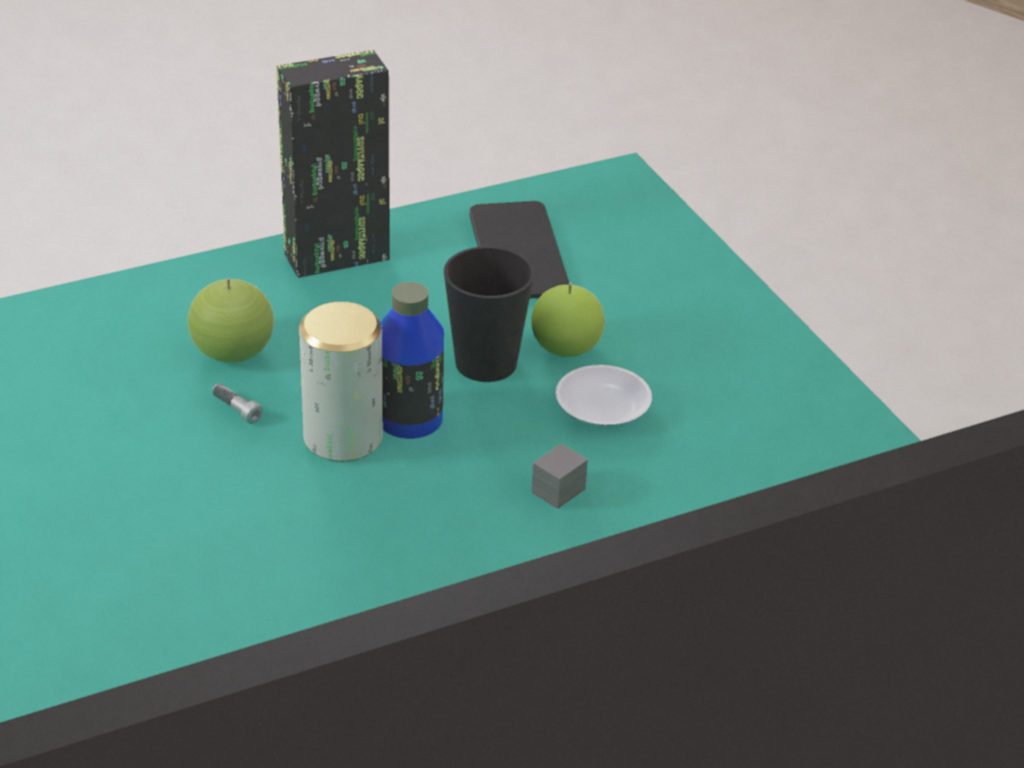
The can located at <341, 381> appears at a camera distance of 5.3 feet.
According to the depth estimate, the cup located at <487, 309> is 5.6 feet from the camera.
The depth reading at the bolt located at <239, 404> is 5.6 feet.
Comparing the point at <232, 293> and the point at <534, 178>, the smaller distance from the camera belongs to the point at <232, 293>.
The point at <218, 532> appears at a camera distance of 5.3 feet.
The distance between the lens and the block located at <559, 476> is 5.3 feet.
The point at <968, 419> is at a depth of 10.2 feet.
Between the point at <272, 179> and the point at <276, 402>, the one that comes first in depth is the point at <276, 402>.
